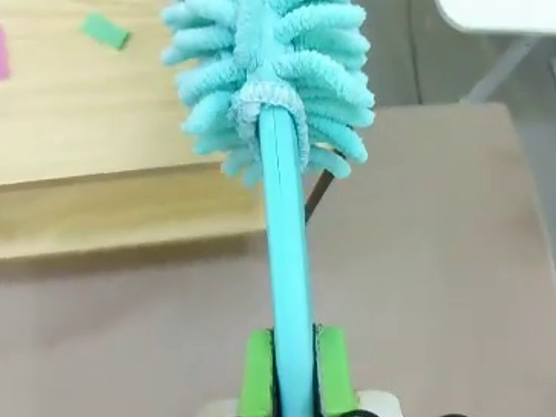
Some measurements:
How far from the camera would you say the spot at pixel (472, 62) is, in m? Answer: 1.902 meters
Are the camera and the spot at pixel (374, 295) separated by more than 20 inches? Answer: yes
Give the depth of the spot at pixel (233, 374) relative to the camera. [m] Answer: 0.641 meters
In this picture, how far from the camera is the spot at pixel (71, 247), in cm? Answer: 50.1 centimeters
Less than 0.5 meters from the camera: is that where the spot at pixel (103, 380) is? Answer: no
